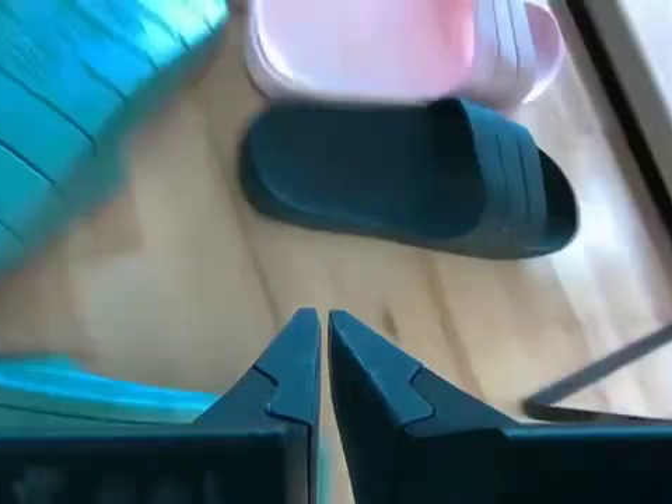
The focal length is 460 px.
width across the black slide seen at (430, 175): 0.094 m.
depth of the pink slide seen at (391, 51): 0.305 m.
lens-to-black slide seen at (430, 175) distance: 0.289 m.
